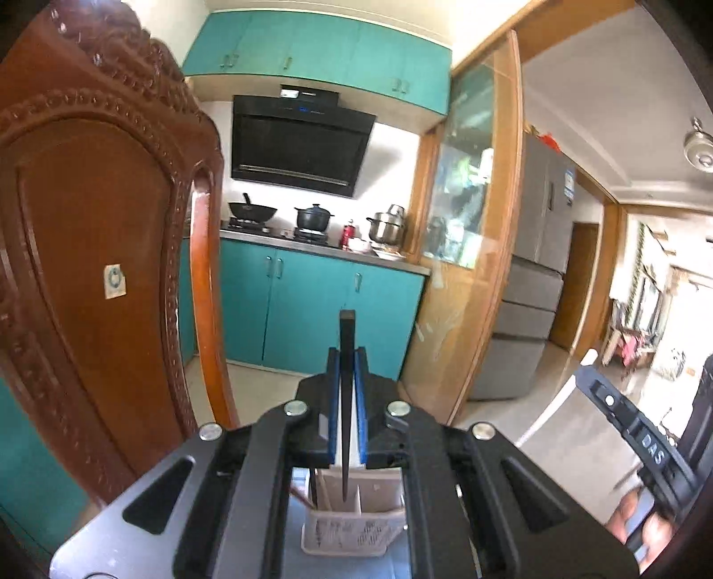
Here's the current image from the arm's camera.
How much larger is the depth of pixel (379, 208) than that of pixel (498, 222)?
The gap is 0.99 meters.

Quick one: depth of pixel (249, 66)?
I'd estimate 1.21 meters.

Estimate the true distance between pixel (249, 66) and pixel (374, 278).
My estimate is 1.53 meters.

